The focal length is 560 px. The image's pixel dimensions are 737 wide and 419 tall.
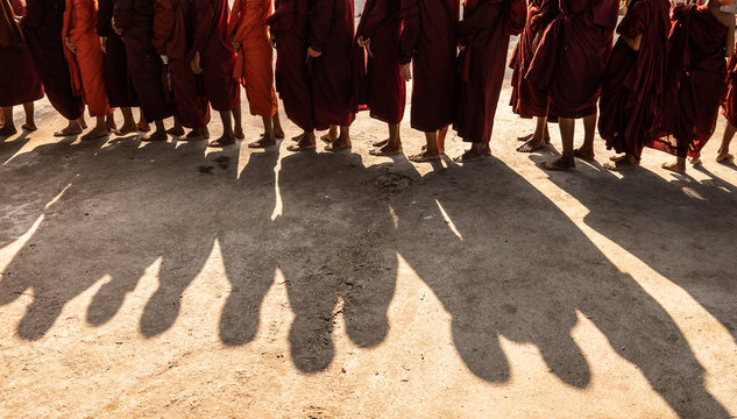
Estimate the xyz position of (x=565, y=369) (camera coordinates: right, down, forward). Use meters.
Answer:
(0.95, 0.78, 2.72)

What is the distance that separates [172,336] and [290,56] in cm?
318

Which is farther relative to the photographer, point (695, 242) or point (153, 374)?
point (695, 242)

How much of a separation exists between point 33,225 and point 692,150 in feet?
17.9

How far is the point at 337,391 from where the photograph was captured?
2645 millimetres

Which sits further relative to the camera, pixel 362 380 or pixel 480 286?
pixel 480 286

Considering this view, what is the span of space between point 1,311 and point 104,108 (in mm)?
3323

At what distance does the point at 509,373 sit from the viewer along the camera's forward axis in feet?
8.88

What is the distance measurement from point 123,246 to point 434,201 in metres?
2.34

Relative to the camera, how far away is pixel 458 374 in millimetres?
2711

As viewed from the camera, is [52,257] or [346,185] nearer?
[52,257]

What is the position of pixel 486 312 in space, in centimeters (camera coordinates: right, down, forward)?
(66, 58, 313)

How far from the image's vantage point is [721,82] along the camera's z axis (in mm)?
4656

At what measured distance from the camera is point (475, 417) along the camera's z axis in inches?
97.1

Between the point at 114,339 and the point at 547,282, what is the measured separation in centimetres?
249

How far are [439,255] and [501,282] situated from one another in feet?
1.58

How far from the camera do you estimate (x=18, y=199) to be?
4719 millimetres

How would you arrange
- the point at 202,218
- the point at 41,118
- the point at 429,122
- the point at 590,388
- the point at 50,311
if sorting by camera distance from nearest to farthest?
1. the point at 590,388
2. the point at 50,311
3. the point at 202,218
4. the point at 429,122
5. the point at 41,118

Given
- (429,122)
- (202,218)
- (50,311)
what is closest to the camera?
(50,311)

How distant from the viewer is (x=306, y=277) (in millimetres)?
3512

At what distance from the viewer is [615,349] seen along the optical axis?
2834 millimetres

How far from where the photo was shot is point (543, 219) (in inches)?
163

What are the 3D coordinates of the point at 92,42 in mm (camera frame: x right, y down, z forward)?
(-2847, -1724, 5777)
